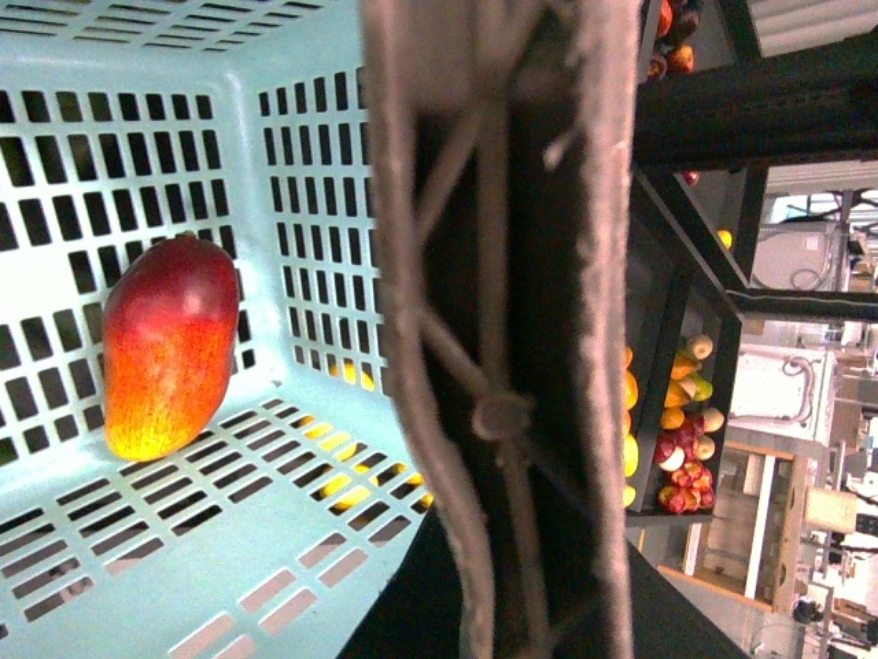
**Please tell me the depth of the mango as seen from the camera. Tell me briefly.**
The camera is 9.9 inches from the mango.

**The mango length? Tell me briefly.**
Roughly 4.3 inches.

